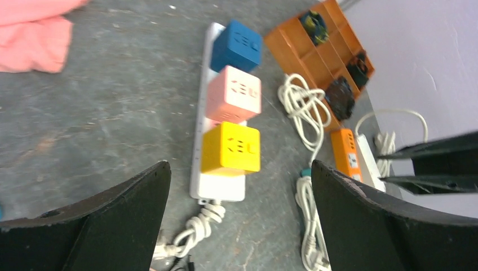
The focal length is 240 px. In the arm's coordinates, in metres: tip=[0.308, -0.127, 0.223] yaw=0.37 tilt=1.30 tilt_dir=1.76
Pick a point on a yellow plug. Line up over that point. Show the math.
Yellow plug: pixel (231, 148)
Where the gripper would land: (149, 200)
Offset right in the image: about 0.069 m
Offset up in the image: about 0.059 m
Image right, in the arm's axes = (cos(yaw), sin(yaw)) = (cos(0.37), sin(0.37)) = (0.932, 0.362)
Image up, in the arm's axes = (-sin(yaw), cos(yaw)) = (-0.362, 0.932)
Move = offset right * image right + offset up * image up = 0.069 * (0.932, 0.362) + 0.059 * (-0.362, 0.932) = (0.043, 0.080) m
Target = tip + move = (0.308, -0.127) + (0.043, 0.080) = (0.351, -0.047) m
Length of the move = sqrt(0.043^2 + 0.080^2) = 0.091 m
Lined up to begin with (within 0.02 m)? 0.091 >= 0.02, so no
